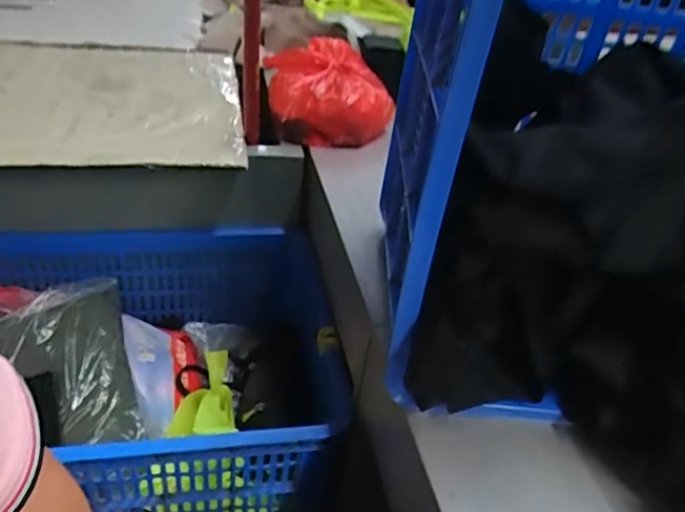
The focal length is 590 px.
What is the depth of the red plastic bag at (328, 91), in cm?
97.8
